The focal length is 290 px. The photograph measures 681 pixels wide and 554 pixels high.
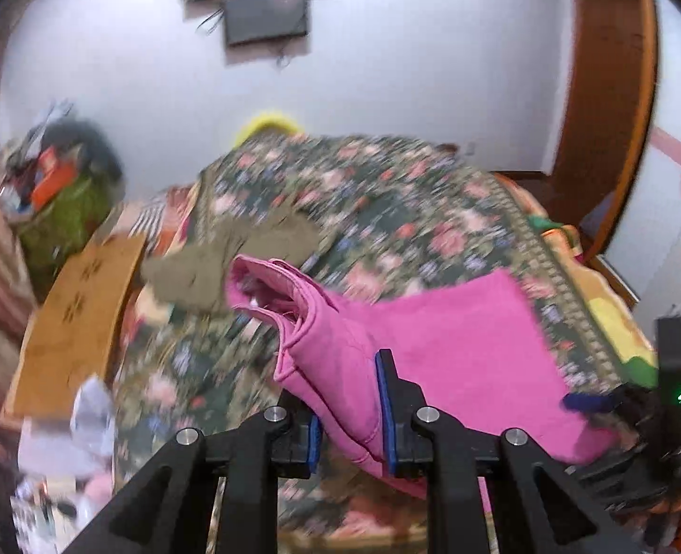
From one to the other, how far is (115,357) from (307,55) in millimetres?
1466

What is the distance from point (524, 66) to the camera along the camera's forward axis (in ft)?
4.303

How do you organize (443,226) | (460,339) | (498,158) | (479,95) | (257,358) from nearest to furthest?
1. (460,339)
2. (257,358)
3. (443,226)
4. (479,95)
5. (498,158)

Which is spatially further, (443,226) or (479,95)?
(479,95)

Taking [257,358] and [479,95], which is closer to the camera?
[257,358]

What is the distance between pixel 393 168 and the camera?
657 millimetres

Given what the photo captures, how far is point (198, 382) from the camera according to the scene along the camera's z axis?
33.2 cm

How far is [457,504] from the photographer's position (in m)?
0.044

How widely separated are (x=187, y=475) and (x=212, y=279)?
46.3 centimetres

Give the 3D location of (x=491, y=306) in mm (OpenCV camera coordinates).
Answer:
(179, 34, 312)

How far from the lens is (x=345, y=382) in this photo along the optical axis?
0.090 metres

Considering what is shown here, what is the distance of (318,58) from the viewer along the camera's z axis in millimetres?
1160

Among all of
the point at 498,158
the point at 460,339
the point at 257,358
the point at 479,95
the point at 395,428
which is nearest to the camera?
the point at 395,428

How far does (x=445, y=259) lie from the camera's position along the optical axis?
1.337ft

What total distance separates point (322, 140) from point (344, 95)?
2.608 feet

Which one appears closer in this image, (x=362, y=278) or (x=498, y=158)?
(x=362, y=278)

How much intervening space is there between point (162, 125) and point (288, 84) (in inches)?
26.99

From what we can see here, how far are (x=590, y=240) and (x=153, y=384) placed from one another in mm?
2085

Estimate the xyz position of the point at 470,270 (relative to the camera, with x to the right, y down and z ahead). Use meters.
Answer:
(0.186, -0.010, 0.389)

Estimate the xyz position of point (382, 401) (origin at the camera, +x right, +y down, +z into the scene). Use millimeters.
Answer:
(13, 40, 87)

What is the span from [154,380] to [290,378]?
0.346 metres

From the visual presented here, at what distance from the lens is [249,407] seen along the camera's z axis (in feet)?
0.916

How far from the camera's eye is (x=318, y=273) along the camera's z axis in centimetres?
38.4
